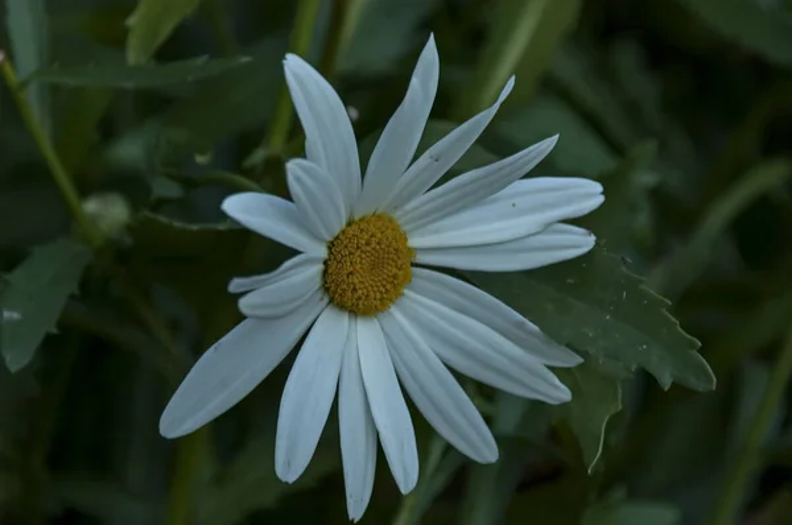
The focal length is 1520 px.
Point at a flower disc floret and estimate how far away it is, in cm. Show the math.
Position in the image: (368, 265)
Edge pixels: (349, 310), (388, 215)
Apparent size = √((388 - 349)² + (310 - 215)²) = 103 px
Physical size ≈ 1.6 cm
Distance from the camera = focal length · physical size / apparent size = 1520 · 1.6 / 103 = 23.6 cm
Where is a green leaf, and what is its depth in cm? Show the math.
Position in the image: (605, 317)
Edge pixels: (465, 272), (713, 377)
Apparent size = √((713 - 465)² + (377 - 272)²) = 269 px
Physical size ≈ 4.3 cm
Distance from the camera = focal length · physical size / apparent size = 1520 · 4.3 / 269 = 24.3 cm
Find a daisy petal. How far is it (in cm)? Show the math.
Position in the image: (512, 213)
Edge pixels: (409, 243), (601, 187)
Apparent size = √((601 - 409)² + (243 - 187)²) = 200 px
Physical size ≈ 3.0 cm
Distance from the camera = focal length · physical size / apparent size = 1520 · 3.0 / 200 = 22.8 cm
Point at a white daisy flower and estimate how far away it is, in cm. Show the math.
Position in the image: (386, 288)
Edge pixels: (279, 474), (512, 78)
Apparent size = √((512 - 279)² + (474 - 78)²) = 459 px
Physical size ≈ 7.0 cm
Distance from the camera = focal length · physical size / apparent size = 1520 · 7.0 / 459 = 23.2 cm
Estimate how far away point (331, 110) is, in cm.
21.7
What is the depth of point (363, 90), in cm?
32.0
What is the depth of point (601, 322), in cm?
24.4
